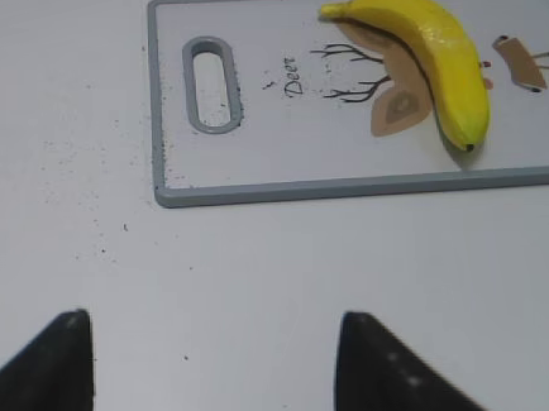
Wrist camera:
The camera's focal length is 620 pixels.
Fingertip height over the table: 212 mm
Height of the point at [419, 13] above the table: 36 mm
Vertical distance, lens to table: 326 mm
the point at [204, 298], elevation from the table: 0 mm
